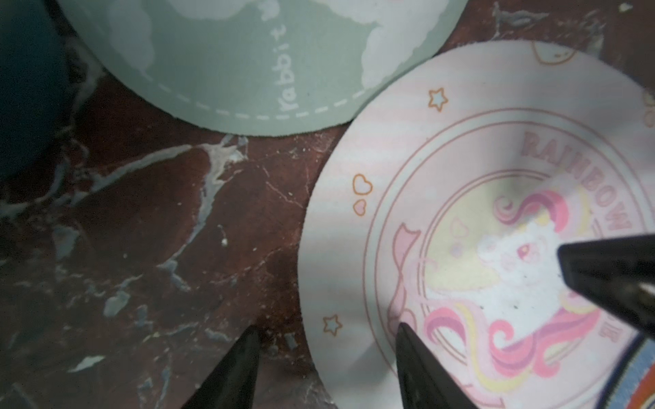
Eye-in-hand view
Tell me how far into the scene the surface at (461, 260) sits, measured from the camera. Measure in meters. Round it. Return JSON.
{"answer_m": 0.10}
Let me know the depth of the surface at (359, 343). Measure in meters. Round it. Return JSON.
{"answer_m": 0.10}
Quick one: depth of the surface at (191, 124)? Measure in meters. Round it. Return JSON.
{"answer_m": 0.09}
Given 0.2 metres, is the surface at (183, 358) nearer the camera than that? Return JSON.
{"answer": true}
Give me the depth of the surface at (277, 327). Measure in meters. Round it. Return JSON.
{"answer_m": 0.10}
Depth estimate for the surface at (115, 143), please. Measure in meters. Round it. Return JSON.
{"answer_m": 0.09}
